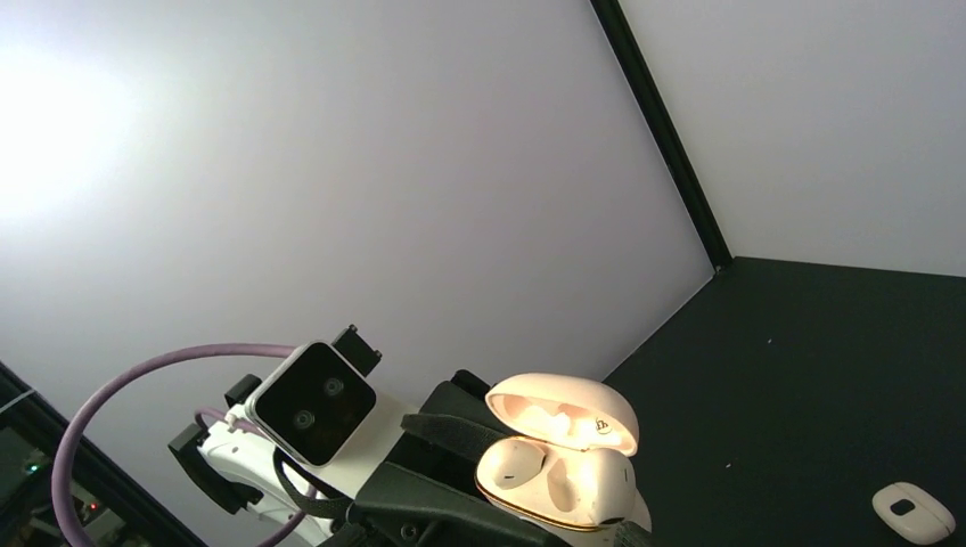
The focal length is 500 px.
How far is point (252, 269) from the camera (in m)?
0.675
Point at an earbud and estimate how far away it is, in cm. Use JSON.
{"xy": [512, 462], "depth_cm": 15.4}
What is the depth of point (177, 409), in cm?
66.7
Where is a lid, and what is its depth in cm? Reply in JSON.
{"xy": [562, 409], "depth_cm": 14.8}
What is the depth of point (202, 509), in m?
0.696
